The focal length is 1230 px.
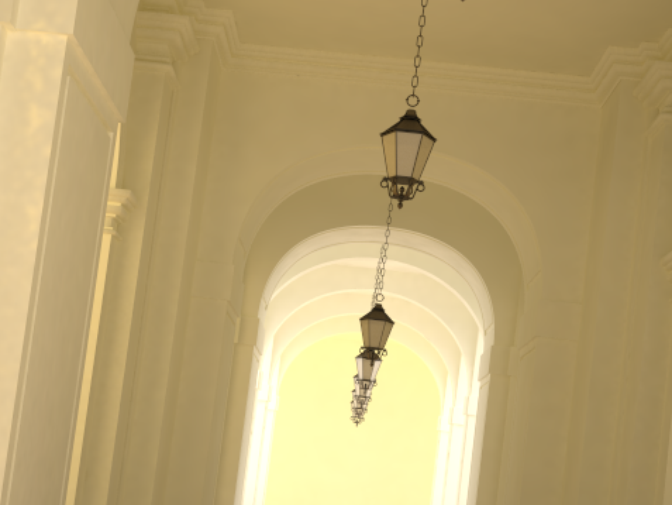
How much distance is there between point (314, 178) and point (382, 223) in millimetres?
3480

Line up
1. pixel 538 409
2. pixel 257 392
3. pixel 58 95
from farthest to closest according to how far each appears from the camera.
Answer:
pixel 257 392 → pixel 538 409 → pixel 58 95

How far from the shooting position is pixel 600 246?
13.7 meters

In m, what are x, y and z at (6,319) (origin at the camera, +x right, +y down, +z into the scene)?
(-1.57, 0.32, 5.79)

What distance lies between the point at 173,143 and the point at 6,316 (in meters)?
8.08

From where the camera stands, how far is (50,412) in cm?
642

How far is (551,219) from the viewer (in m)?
14.6

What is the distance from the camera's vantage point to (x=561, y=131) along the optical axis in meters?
14.8

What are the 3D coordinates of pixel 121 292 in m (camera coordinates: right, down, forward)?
(-2.21, 0.41, 12.64)

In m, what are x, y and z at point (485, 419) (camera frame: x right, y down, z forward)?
(2.24, 2.52, 18.59)

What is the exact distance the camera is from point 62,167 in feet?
20.4

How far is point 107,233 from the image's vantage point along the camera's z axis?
487 inches

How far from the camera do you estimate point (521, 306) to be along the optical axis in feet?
61.7

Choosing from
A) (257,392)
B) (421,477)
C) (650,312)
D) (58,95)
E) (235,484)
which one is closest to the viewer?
(58,95)

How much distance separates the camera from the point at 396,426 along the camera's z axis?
4055 centimetres

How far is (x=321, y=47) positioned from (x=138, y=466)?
5286mm

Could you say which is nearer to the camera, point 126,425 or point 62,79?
point 62,79

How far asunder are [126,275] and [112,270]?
16cm

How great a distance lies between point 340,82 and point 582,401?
4.68 metres

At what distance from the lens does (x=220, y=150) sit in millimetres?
14746

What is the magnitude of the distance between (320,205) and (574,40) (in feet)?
21.1

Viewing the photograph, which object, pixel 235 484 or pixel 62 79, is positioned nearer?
pixel 62 79

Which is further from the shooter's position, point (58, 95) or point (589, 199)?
point (589, 199)
